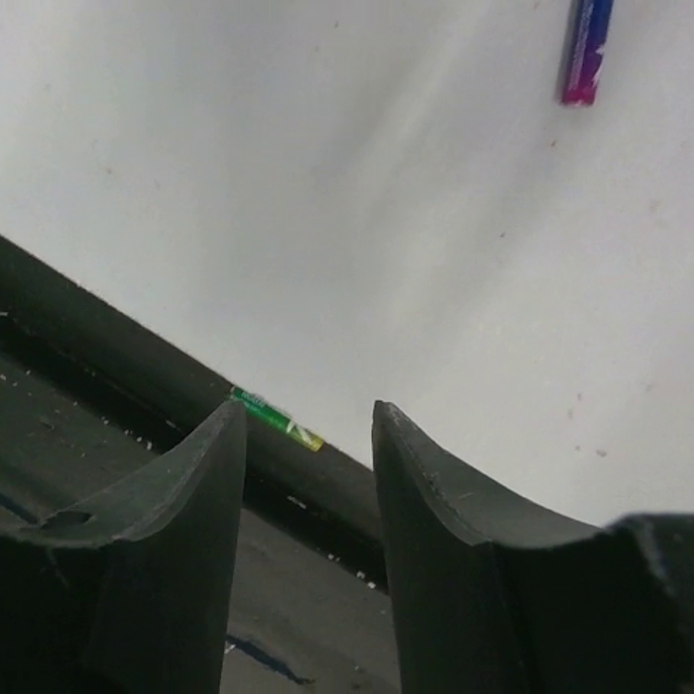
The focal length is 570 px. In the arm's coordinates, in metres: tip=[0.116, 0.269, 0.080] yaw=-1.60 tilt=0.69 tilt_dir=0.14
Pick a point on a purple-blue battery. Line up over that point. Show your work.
Purple-blue battery: pixel (584, 64)
Where the gripper would land: (335, 357)
Error right in the picture: about 0.081 m
Error up in the picture: about 0.099 m
Picture right, in the arm's axes = (cos(yaw), sin(yaw)) = (cos(-1.60), sin(-1.60)) = (-0.029, -1.000)
Picture up, in the arm's axes = (-sin(yaw), cos(yaw)) = (1.000, -0.029)
Move = error right * picture right + error up * picture up = 0.081 * (-0.029, -1.000) + 0.099 * (1.000, -0.029) = (0.097, -0.084) m
New position = tip + move = (0.116, 0.269) + (0.097, -0.084) = (0.213, 0.185) m
Length of the move = sqrt(0.097^2 + (-0.084)^2) = 0.128 m
Lined up before moving (within 0.02 m)? 0.128 >= 0.02, so no
